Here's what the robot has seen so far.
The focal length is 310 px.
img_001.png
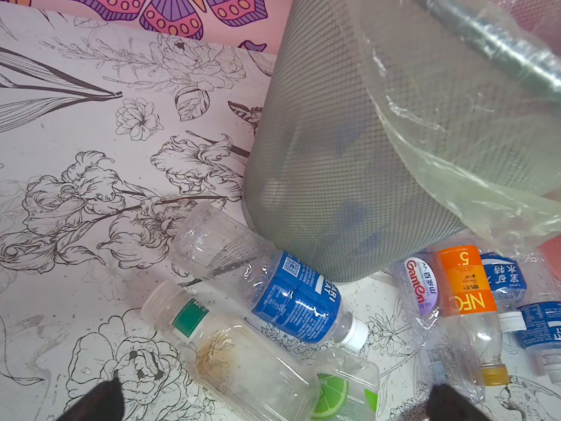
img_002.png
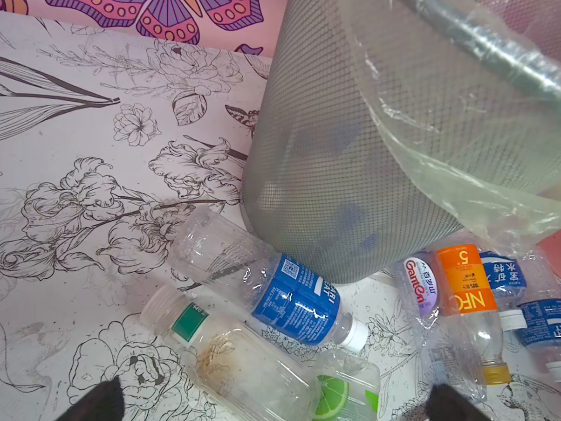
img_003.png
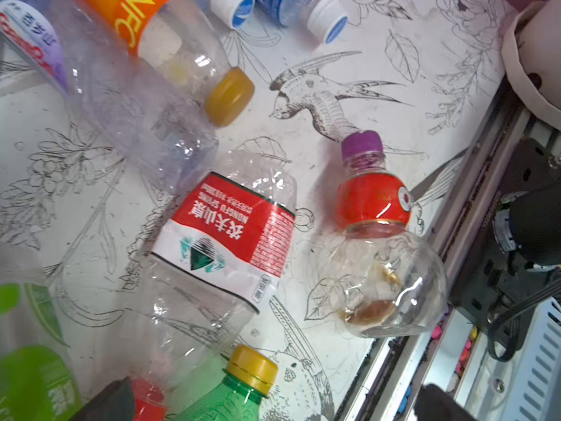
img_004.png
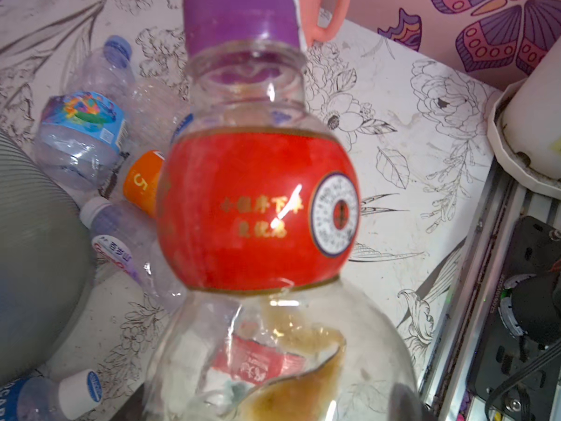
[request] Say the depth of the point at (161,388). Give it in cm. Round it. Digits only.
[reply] 7
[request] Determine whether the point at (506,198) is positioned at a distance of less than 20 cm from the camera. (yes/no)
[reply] no
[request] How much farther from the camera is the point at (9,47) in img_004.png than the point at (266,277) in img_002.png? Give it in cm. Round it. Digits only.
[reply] 14
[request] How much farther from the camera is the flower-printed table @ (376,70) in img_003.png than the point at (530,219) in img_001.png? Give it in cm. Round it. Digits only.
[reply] 14
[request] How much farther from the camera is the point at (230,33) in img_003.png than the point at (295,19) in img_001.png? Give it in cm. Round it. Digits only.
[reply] 7
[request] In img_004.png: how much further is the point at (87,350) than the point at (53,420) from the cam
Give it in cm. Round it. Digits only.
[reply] 6
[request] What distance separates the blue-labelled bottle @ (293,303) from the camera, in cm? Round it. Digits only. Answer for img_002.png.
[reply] 29
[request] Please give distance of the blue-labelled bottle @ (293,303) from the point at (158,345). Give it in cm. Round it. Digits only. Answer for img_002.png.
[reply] 13
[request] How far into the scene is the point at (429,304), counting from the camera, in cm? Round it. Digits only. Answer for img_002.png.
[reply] 35
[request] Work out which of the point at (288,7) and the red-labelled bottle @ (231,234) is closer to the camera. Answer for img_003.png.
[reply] red-labelled bottle @ (231,234)
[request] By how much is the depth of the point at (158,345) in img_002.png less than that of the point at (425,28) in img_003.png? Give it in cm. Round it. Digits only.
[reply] 7
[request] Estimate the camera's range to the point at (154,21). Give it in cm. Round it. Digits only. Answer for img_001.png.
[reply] 49
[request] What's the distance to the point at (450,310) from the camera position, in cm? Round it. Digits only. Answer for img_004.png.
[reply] 33
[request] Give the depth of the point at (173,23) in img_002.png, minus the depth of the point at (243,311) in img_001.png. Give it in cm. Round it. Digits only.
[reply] 16
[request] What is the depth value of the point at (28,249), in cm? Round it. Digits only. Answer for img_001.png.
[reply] 29
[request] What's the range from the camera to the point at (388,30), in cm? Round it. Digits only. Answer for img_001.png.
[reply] 14
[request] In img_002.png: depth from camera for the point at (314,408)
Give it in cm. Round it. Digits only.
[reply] 25
